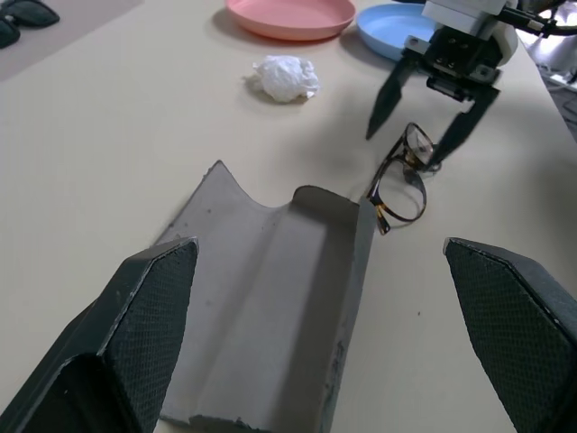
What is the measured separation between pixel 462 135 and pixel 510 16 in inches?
3.22

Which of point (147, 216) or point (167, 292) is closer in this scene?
point (167, 292)

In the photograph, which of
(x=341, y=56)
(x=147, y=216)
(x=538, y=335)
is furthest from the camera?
(x=341, y=56)

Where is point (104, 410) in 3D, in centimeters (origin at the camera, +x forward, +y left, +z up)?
(6.0, 3.1, -3.3)

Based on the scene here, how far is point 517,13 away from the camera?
23.0 cm

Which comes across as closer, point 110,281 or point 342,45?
point 110,281

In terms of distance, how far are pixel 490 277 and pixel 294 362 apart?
0.127 metres

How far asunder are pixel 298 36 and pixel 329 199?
0.308 m

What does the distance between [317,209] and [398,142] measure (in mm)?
124

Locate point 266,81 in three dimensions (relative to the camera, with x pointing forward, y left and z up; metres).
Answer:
(0.356, 0.020, 0.139)

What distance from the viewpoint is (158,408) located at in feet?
0.238

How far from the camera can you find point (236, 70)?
40.5 cm

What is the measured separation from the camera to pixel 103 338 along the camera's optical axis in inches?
2.25

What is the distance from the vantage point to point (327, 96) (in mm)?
375

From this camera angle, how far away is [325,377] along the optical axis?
178 mm

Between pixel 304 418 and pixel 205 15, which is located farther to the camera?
pixel 205 15

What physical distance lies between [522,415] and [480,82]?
0.257 m

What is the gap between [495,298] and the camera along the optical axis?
0.078 meters

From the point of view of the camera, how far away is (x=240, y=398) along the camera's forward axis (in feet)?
0.558

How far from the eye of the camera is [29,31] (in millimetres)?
453

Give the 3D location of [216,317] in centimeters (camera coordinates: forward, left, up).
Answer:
(19.7, 3.9, -5.5)

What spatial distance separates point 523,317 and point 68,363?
81 mm

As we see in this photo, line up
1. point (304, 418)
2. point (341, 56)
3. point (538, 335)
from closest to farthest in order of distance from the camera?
point (538, 335) → point (304, 418) → point (341, 56)
